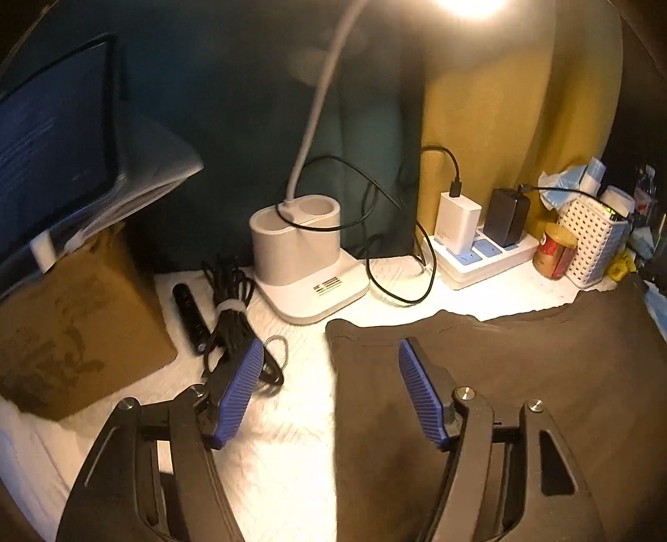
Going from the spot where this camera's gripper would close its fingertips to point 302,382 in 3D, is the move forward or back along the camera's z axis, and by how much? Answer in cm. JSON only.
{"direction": "forward", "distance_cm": 4.8}

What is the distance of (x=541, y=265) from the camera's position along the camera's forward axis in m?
0.264

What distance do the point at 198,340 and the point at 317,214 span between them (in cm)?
15.5

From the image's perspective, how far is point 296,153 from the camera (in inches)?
7.94

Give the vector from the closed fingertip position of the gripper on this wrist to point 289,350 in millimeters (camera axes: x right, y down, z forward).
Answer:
(-33, 25, 70)

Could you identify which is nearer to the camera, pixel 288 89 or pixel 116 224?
pixel 116 224

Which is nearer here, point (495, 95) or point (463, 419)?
point (463, 419)

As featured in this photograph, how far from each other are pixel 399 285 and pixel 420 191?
0.105 m

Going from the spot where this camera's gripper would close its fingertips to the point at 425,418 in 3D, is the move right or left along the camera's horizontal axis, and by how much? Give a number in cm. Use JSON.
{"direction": "right", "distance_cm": 3.3}

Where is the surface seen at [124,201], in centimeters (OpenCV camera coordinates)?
(-10.4, -3.8, 9.4)

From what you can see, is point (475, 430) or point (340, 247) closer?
point (475, 430)

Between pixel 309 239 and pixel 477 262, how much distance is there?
0.180 meters

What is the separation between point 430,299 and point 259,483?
218 mm

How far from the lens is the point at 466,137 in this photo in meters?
0.209

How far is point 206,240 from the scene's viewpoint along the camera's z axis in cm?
24.6

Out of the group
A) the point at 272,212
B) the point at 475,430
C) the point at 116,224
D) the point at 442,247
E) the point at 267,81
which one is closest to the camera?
the point at 475,430

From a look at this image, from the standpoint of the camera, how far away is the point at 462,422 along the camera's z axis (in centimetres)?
6.2

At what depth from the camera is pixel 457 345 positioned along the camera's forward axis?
182 millimetres

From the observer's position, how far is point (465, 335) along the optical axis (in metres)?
0.185

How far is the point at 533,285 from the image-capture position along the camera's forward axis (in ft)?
0.822

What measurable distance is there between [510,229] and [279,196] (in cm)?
26.5

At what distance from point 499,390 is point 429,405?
127 millimetres

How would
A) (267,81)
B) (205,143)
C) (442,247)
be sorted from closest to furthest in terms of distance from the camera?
(267,81)
(205,143)
(442,247)

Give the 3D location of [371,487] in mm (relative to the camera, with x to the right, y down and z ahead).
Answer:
(24, 123, 111)

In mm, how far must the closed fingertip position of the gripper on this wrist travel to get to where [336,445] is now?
73

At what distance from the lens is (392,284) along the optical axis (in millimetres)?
260

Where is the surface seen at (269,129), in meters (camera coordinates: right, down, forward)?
(-0.051, -0.120, 0.181)
